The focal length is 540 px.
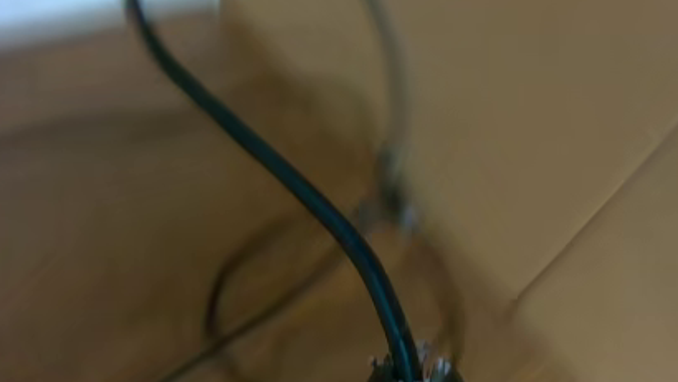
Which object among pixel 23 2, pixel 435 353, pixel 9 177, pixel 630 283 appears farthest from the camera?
pixel 23 2

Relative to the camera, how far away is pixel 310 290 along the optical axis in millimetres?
374

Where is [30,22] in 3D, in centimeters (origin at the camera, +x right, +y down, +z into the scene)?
(-24.1, -13.2, 46.4)

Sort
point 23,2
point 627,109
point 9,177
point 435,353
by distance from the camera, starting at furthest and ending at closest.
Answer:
point 23,2 > point 9,177 > point 435,353 > point 627,109

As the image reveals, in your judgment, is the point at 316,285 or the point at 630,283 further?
the point at 316,285

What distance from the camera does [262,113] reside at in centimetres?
47.1

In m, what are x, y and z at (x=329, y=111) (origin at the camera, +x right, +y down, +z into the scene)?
(-0.006, -0.068, 0.475)

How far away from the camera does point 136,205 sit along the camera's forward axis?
0.392 m

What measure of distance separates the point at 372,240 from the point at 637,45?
0.229 m

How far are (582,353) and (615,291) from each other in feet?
0.212

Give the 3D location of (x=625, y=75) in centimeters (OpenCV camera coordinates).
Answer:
(14.2, -5.8, 25.4)

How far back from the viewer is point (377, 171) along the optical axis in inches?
17.80

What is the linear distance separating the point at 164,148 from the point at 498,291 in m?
0.276

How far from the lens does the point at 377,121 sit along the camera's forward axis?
0.428 m

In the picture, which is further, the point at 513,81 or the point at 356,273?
the point at 356,273

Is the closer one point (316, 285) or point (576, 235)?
point (576, 235)

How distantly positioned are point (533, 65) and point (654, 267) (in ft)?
0.435

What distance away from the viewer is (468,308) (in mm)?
386

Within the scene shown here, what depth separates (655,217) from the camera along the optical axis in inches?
10.56

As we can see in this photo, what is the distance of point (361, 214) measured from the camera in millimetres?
424

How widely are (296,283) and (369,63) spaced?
0.171m

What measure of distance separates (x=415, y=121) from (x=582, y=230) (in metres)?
0.144

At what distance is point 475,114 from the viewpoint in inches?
13.54
